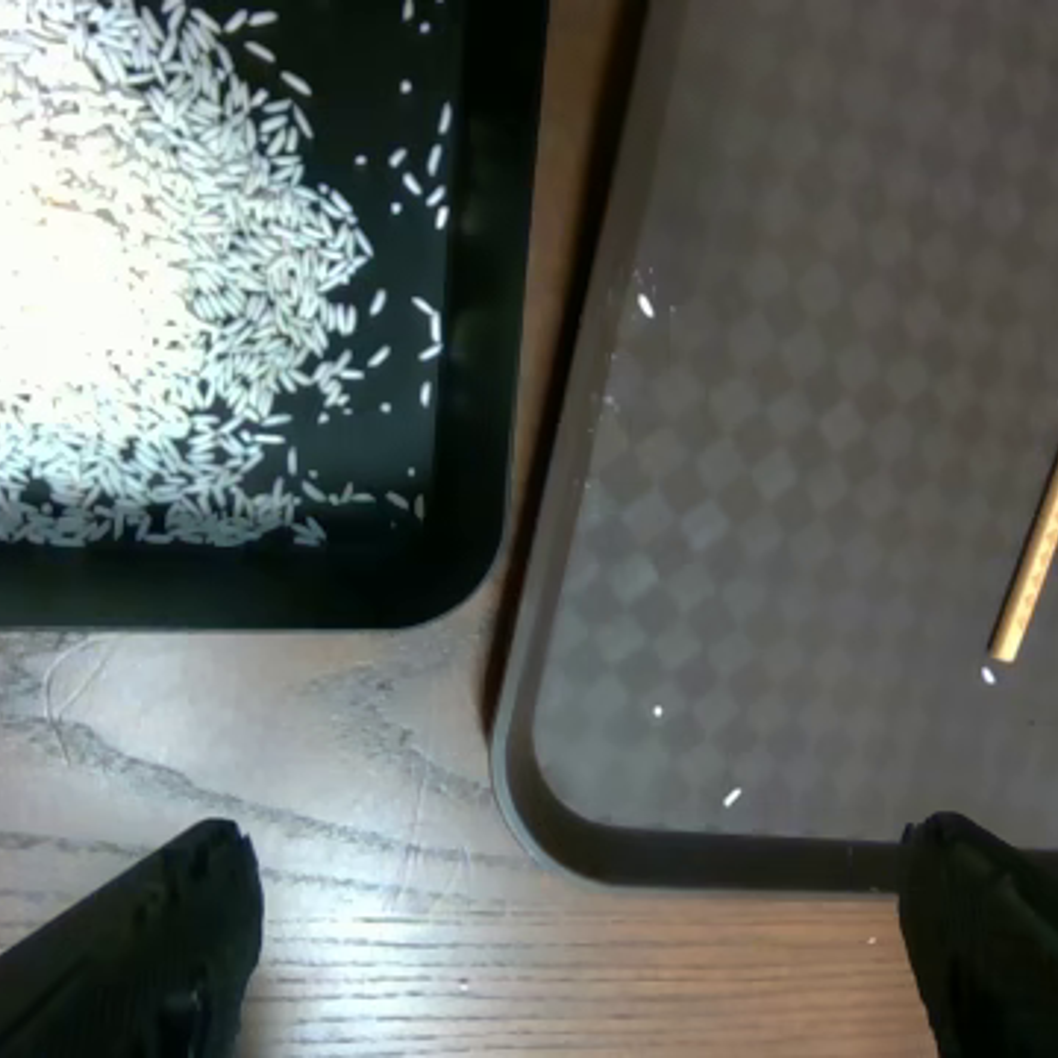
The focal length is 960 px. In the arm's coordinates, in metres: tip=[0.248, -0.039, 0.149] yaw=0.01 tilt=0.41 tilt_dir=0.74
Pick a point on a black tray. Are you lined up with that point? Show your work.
Black tray: pixel (398, 568)
Going straight down, the gripper lands at: (381, 566)
Offset right in the picture ≈ 0.005 m
Offset up in the picture ≈ -0.002 m
Picture right, in the arm's axes = (cos(yaw), sin(yaw)) = (cos(0.01), sin(0.01)) = (1.000, 0.010)
Picture up, in the arm's axes = (-sin(yaw), cos(yaw)) = (-0.010, 1.000)
Move = offset right · picture right + offset up · picture up = 0.005 · (1.000, 0.010) + (-0.002) · (-0.010, 1.000) = (0.005, -0.002) m
Goal = tip + move = (0.248, -0.039) + (0.005, -0.002) = (0.253, -0.041) m
Distance to move = √(0.005² + (-0.002)²) = 0.005 m
Lined up (within 0.02 m)? 0.005 < 0.02, so yes
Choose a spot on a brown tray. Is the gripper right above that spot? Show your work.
Brown tray: pixel (889, 166)
Going straight down, the gripper lands at: (381, 566)
Offset right in the picture ≈ 0.140 m
Offset up in the picture ≈ 0.102 m
Picture right, in the arm's axes = (cos(yaw), sin(yaw)) = (cos(0.01), sin(0.01)) = (1.000, 0.010)
Picture up, in the arm's axes = (-sin(yaw), cos(yaw)) = (-0.010, 1.000)
Move = offset right · picture right + offset up · picture up = 0.140 · (1.000, 0.010) + 0.102 · (-0.010, 1.000) = (0.139, 0.103) m
Goal = tip + move = (0.248, -0.039) + (0.139, 0.103) = (0.387, 0.064) m
Distance to move = √(0.139² + 0.103²) = 0.173 m
Lined up (within 0.02 m)? 0.173 ≥ 0.02, so no
